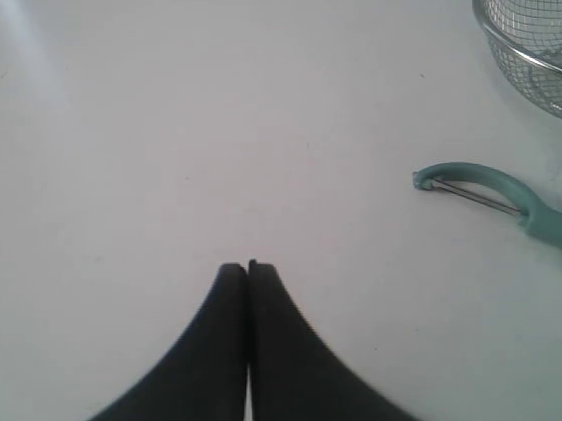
> Do the jaws appear to the left of the peeler @ (538, 219)? Answer yes or no.
yes
> Along the gripper's pointing axis, does a displacement of 0.2 m bring the fingertips beyond the plane level with the peeler @ (538, 219)? Answer yes or no.
yes
